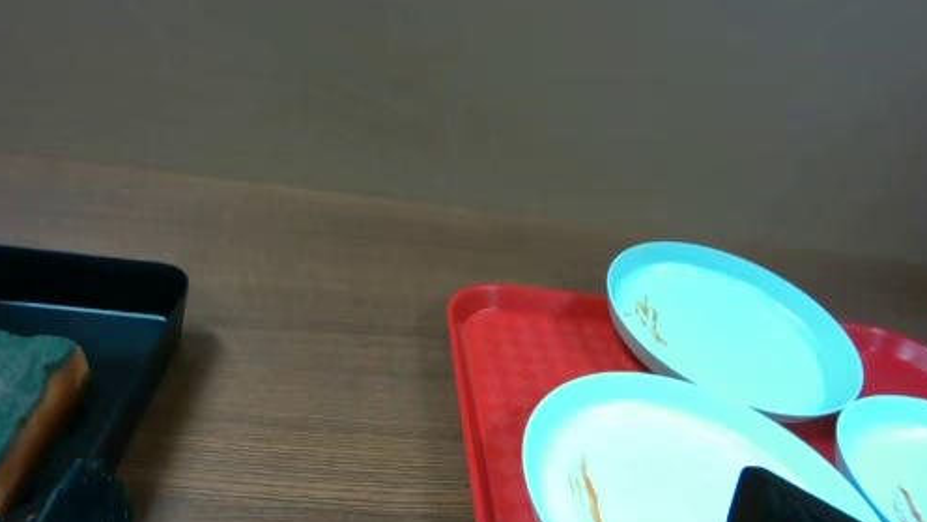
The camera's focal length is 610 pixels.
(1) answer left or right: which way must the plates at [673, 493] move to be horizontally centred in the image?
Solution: left
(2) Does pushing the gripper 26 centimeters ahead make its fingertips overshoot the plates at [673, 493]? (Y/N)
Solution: Y
